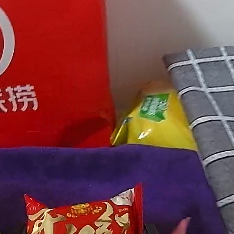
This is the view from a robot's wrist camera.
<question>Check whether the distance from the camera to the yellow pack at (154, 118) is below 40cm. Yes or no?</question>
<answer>yes</answer>
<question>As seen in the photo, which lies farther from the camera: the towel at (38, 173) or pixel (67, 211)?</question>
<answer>the towel at (38, 173)</answer>
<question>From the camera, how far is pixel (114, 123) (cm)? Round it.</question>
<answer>26cm</answer>
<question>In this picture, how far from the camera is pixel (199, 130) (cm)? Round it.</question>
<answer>23cm</answer>
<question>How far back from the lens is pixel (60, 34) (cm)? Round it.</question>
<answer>19cm</answer>
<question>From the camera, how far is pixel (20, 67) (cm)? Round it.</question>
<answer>20cm</answer>
